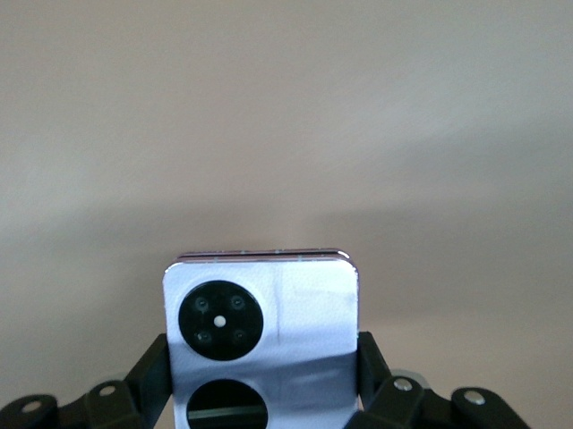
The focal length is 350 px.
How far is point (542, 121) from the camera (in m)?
0.255
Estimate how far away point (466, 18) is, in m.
0.244
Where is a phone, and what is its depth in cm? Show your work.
Location: (263, 322)
Edges: (167, 339), (356, 339)
Size in pixels = 356 - 167 = 189 px
Actual size ≈ 7.2 cm
Distance = focal length * actual size / size in pixels = 350 * 7.2 / 189 = 13.3 cm
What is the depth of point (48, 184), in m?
0.250
